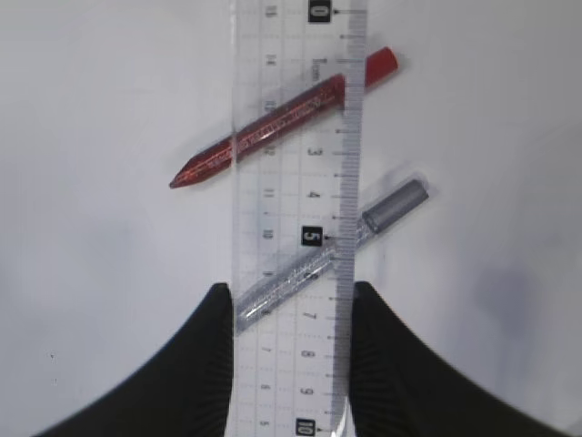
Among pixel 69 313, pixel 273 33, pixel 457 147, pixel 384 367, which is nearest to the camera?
pixel 384 367

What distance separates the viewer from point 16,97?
24.8 cm

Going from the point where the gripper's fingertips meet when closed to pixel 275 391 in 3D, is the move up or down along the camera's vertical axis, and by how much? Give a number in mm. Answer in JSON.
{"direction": "down", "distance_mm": 30}

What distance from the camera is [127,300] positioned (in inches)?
10.03

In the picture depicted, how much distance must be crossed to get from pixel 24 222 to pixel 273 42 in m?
0.21

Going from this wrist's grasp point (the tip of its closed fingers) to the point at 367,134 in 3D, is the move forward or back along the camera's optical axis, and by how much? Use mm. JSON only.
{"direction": "forward", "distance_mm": 112}

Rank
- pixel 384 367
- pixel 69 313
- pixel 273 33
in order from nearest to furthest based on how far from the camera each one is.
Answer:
pixel 384 367
pixel 273 33
pixel 69 313

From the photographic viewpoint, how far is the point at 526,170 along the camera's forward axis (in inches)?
8.98

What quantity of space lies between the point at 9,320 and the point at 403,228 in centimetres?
23.2

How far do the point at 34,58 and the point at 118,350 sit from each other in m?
0.17

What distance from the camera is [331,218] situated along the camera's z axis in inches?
4.61

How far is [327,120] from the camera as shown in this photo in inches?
4.48

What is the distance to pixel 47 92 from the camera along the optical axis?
24.6cm

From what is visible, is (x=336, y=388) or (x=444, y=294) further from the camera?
(x=444, y=294)

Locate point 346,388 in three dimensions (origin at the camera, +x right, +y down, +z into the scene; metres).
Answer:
(0.014, 0.047, 0.113)

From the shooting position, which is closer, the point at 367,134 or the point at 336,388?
the point at 336,388

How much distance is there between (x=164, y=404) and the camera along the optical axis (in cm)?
6.8

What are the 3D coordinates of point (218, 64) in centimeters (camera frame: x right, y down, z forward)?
(-3.9, -7.2, 23.6)

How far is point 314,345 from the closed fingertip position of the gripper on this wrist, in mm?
16

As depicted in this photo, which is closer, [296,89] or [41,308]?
[296,89]

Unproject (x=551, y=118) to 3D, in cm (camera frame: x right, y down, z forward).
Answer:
(12.9, -4.1, 22.4)

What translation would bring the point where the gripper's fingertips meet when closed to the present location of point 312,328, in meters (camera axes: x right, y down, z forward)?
(0.006, 0.010, 0.002)

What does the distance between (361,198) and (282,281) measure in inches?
4.79

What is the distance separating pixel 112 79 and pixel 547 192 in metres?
0.23

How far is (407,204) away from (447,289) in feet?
0.18

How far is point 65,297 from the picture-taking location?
0.26 metres

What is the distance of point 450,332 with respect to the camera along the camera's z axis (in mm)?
241
